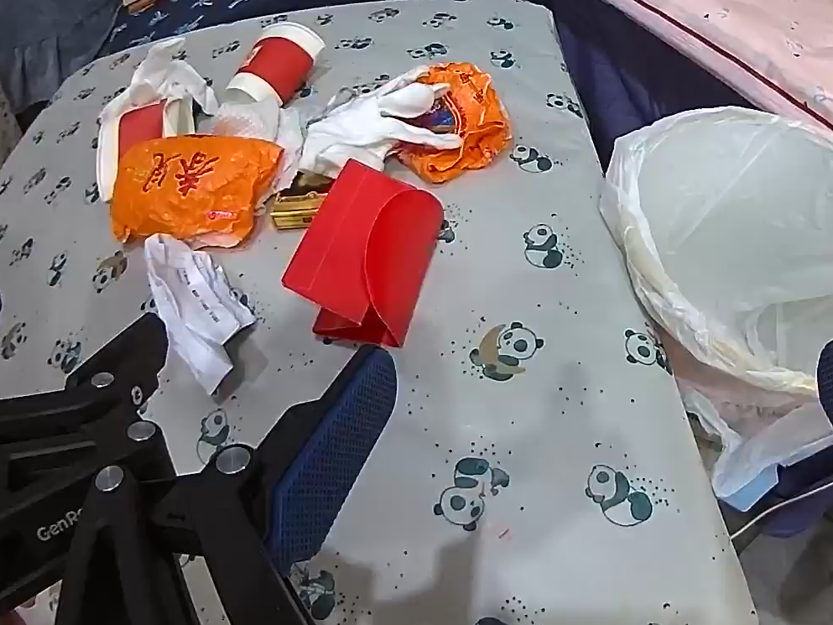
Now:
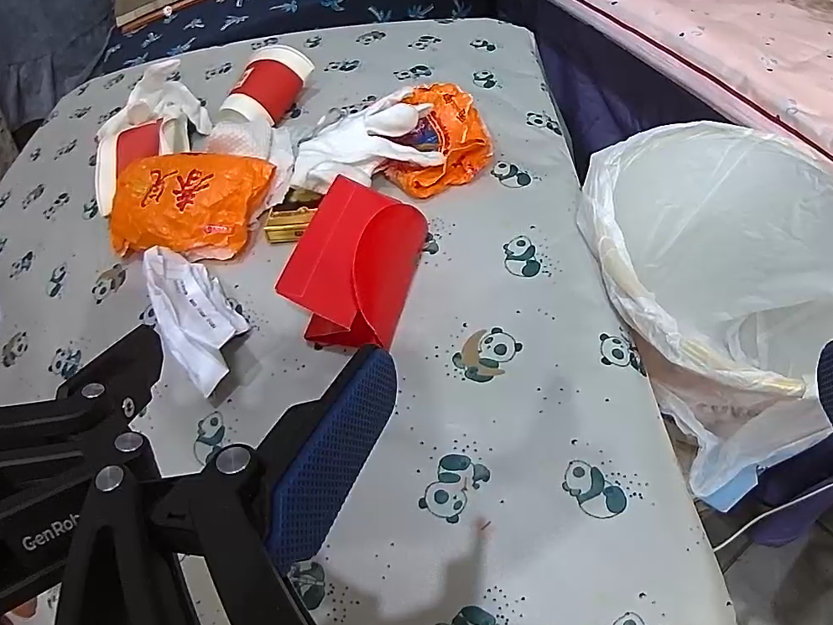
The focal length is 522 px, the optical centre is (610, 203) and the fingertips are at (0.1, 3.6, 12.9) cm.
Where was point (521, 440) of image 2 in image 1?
[539, 439]
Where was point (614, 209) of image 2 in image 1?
[639, 197]
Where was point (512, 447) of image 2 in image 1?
[530, 446]
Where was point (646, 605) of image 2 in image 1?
[670, 616]
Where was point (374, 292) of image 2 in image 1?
[387, 283]
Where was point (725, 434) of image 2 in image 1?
[748, 433]
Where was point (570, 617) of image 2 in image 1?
out of view
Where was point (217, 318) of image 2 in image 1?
[221, 311]
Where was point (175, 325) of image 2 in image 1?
[177, 317]
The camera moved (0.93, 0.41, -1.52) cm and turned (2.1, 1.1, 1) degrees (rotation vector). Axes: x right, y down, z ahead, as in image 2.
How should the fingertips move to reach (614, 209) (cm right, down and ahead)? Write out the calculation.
Same point in image 1: (639, 197)
Lens distortion: small
With the camera's turn undone = (639, 197) rotated by (-2.1, -1.1, -1) degrees = (629, 216)
Disparity in x = 629 - 614 = 15 px
Pixels from centre = 629 - 610 = 19 px
Depth = (focal length * move right - pixels from centre * move ahead) / disparity = (522 * 0.93 - 19 * (-1.52)) / 15 = (485.46 - (-28.88)) / 15 = 514.34 / 15 = 34.3 cm
Right of the camera = (x - centre x) * depth / focal length = (614 - 610) * 34.3 / 522 = 0.3 cm
Down from the camera = (y - centre y) * depth / focal length = (209 - 203) * 34.3 / 522 = 0.4 cm
Offset = (right, down, depth) - fingertips = (0.3, 0.4, 34.3) - (0.1, 3.6, 12.9) = (0.2, -3.2, 21.4) cm
Would closing now pinch that exact spot? no
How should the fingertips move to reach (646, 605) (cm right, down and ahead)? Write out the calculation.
Same point in image 1: (670, 616)
Lens distortion: too large to triangulate
Estimated depth: about 17.8 cm
Right of the camera: about 1.6 cm
Down from the camera: about 17.6 cm
Offset = (right, down, depth) - fingertips = (1.6, 17.6, 17.8) - (0.1, 3.6, 12.9) = (1.5, 14.0, 4.9) cm
Would closing now pinch that exact spot? no
